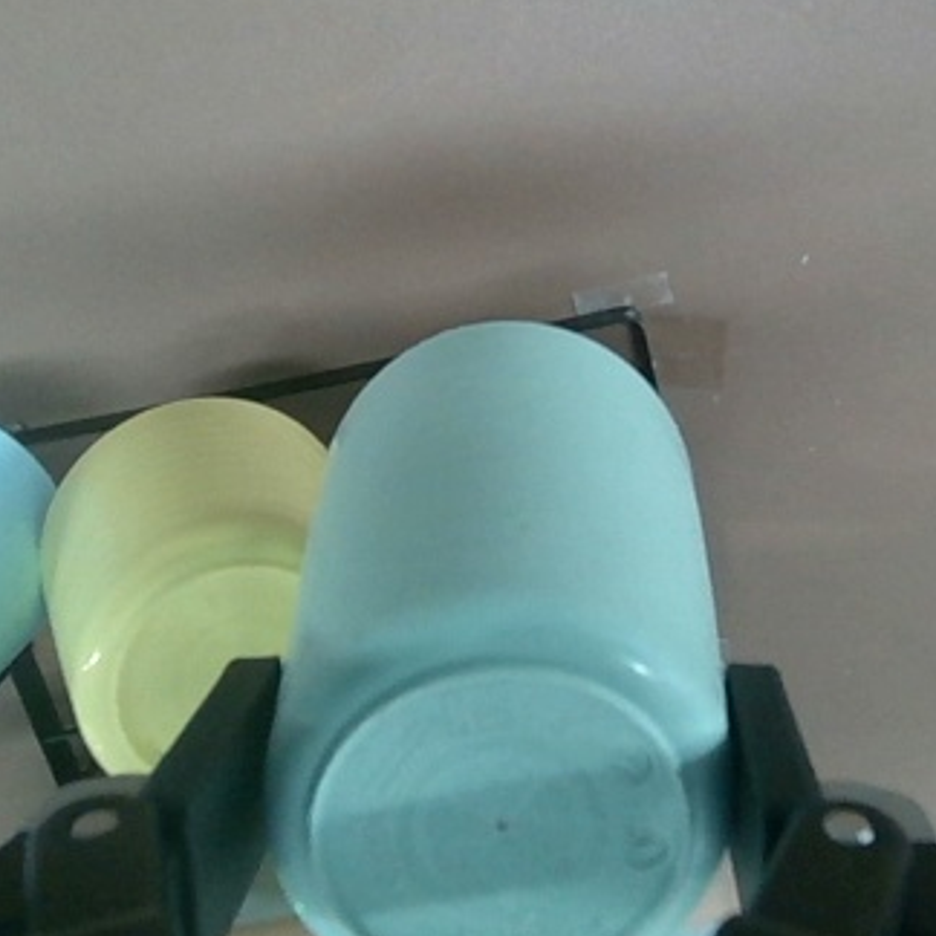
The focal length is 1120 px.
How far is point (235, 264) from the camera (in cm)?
34.3
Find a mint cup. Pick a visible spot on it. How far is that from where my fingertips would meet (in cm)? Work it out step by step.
Where the fingertips would meet: pixel (511, 717), depth ≈ 16.4 cm
Mint cup: pixel (492, 697), depth ≈ 12.5 cm
Ahead = object depth − fingertip depth = 12.5 − 16.4 = -3.9 cm
Right of the fingertips ≈ 0.0 cm
Down from the fingertips ≈ -1.6 cm
Total distance = √(ahead² + right² + down²) = √((-3.9)² + 0.0² + (-1.6)²) = 4.2 cm
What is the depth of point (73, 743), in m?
0.378
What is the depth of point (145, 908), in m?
0.099
